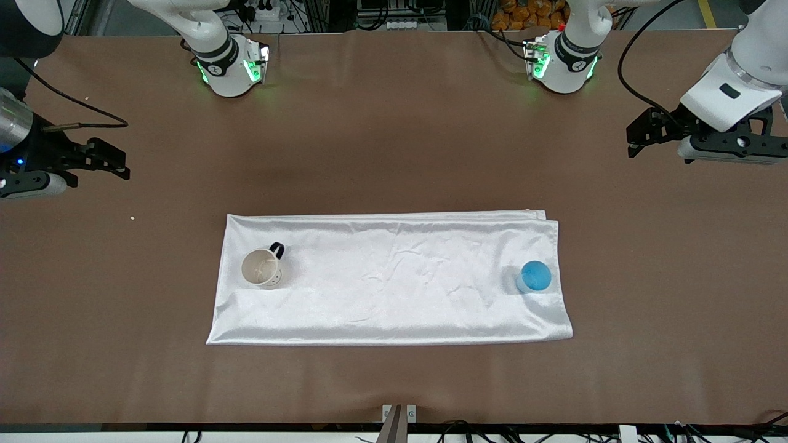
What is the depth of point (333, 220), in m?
1.106
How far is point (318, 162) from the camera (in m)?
1.194
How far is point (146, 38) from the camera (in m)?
1.361
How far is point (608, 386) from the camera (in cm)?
96.8
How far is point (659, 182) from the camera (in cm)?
115.3
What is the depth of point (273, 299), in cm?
105.3
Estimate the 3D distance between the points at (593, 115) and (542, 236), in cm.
44.0
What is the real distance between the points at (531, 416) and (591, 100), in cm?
91.7
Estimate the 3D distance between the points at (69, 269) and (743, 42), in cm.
145.7
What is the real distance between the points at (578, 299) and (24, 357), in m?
1.406
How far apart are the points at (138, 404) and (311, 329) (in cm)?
44.4
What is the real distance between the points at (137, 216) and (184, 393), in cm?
50.8
